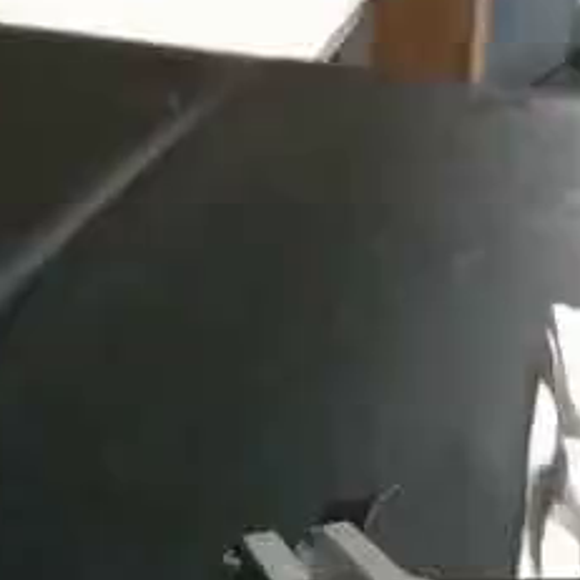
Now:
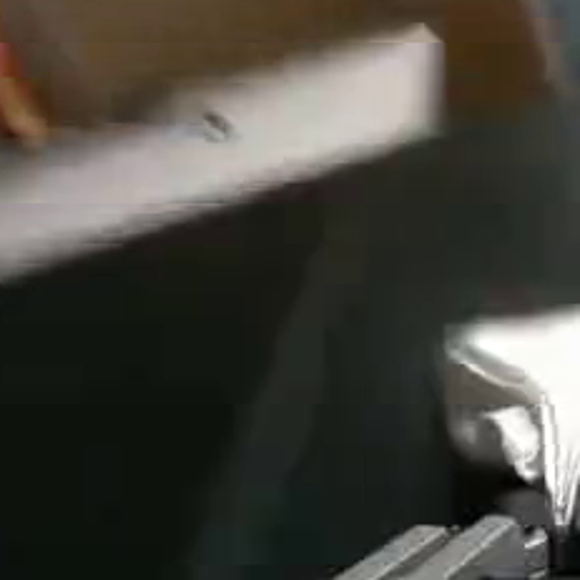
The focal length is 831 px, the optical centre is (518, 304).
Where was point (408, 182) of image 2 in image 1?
[268, 98]
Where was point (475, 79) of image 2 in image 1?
[401, 32]
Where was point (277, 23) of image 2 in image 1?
out of view
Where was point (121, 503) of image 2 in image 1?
out of view
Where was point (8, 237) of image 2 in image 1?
out of view
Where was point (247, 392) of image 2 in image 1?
out of view
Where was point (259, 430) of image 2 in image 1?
out of view
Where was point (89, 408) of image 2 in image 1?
out of view
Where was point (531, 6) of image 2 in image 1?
out of view
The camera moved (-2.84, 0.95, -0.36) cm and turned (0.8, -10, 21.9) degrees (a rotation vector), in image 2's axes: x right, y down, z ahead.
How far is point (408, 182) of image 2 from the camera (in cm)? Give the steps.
In image 1: (268, 98)
Lens distortion: small
Corrected for the turn = (268, 98) rotated by (-0.8, 10, -21.9) degrees = (364, 195)
Shift in x = 364 - 408 = -44 px
Pixels from centre = 364 - 518 = -154 px
Depth = (focal length * move right - pixels from centre * move ahead) / shift = (831 * (-2.84) - (-154) * (-0.36)) / (-44) = (-2360.04 - 55.44) / (-44) = -2415.48 / (-44) = 54.9 cm
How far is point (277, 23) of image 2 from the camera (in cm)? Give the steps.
In image 1: out of view, so can't triangulate
Estimated depth: about 133.3 cm
